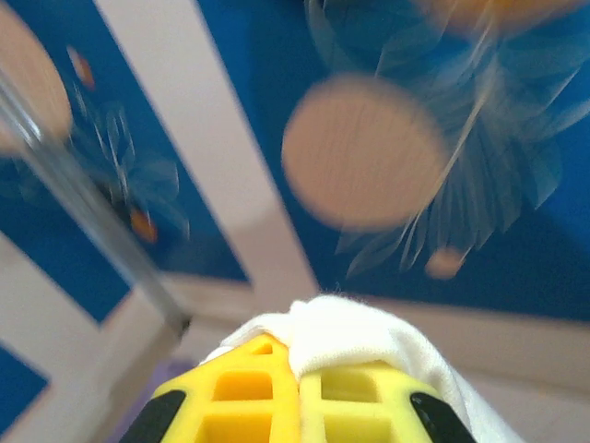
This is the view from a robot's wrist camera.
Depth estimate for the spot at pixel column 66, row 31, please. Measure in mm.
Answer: Approximately 422 millimeters.
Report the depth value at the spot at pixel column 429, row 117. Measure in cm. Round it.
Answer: Looks like 32 centimeters.
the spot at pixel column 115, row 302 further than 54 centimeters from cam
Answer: Yep.
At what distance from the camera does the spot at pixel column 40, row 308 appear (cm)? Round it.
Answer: Depth: 59 centimeters.
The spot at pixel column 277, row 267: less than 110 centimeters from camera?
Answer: Yep.
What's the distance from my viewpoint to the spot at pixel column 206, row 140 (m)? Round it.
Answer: I'd estimate 0.45 meters.
